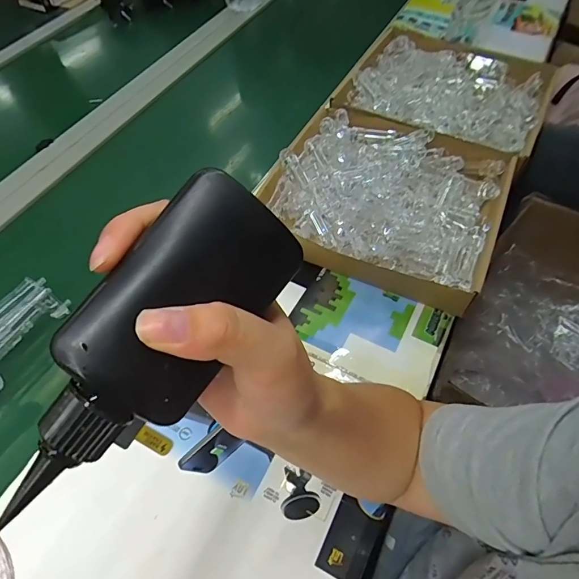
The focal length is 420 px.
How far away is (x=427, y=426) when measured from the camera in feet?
1.119

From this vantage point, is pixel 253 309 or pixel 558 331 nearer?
pixel 253 309

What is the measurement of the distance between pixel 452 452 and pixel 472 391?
55.5 cm

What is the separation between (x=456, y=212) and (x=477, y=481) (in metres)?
0.380

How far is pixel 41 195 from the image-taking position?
2.303 ft

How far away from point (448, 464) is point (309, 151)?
460 mm

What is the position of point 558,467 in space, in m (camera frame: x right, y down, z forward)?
(0.153, 0.101, 0.241)

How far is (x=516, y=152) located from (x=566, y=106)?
0.640 metres

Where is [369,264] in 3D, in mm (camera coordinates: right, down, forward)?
(96, -30, 510)

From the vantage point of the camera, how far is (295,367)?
0.169 m

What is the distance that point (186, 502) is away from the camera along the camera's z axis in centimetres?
40.7

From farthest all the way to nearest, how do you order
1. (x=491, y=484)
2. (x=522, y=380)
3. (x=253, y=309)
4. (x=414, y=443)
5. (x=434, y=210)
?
(x=522, y=380), (x=434, y=210), (x=414, y=443), (x=491, y=484), (x=253, y=309)

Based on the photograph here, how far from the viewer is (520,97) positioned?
2.268ft

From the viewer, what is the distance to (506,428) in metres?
0.287

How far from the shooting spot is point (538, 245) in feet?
2.776

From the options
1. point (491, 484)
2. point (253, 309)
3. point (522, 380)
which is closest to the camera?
point (253, 309)

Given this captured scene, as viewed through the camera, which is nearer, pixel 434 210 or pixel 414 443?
pixel 414 443

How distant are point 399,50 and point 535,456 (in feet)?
2.466

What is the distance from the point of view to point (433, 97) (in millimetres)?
689

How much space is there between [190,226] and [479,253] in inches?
17.64

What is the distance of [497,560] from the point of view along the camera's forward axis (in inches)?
11.77

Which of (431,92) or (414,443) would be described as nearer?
(414,443)

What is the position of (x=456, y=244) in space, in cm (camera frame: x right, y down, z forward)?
(20.6, -5.5, 52.0)
